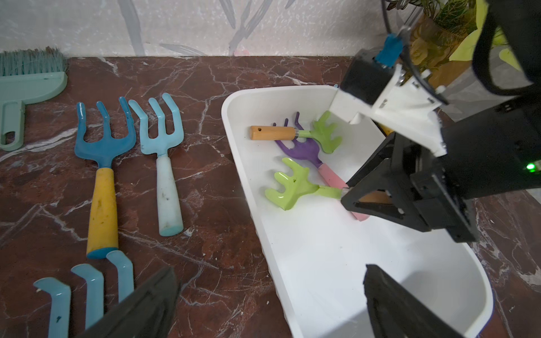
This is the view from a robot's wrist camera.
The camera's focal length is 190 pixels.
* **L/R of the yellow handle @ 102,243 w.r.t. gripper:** left
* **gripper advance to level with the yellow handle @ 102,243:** 7.8 centimeters
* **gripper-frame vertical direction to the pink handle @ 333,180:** down
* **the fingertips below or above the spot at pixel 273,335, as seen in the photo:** above
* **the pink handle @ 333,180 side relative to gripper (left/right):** right
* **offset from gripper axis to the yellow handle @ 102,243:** left 17.1 centimeters, down 6.4 centimeters
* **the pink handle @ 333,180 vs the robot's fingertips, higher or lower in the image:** higher
